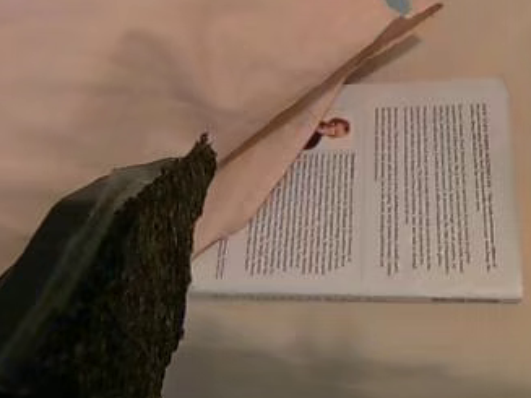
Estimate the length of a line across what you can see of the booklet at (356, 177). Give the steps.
Actual size ≈ 14.0 cm
Edge pixels: (356, 85), (356, 298)
Apparent size = 298 - 85 = 213 px
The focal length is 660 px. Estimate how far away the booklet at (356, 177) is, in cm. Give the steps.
Distance from the camera = focal length · actual size / apparent size = 660 · 14.0 / 213 = 43.4 cm
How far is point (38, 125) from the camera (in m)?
0.33
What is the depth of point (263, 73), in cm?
37.5
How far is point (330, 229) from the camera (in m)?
0.40
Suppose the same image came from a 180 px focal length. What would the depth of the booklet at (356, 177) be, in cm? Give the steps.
Distance from the camera = focal length · actual size / apparent size = 180 · 14.0 / 213 = 11.8 cm
